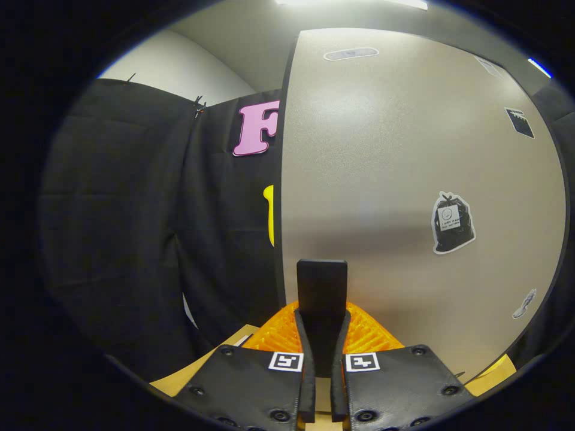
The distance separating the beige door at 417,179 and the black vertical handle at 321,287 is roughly 115 millimetres.
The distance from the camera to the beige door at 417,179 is 119 millimetres.
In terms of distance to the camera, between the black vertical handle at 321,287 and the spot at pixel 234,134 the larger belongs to the spot at pixel 234,134.
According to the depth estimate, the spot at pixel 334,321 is 108 millimetres from the camera.
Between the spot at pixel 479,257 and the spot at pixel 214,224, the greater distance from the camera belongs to the spot at pixel 214,224.
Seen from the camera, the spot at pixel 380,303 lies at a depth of 129 millimetres.
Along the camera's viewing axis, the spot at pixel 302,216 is 153 millimetres out.
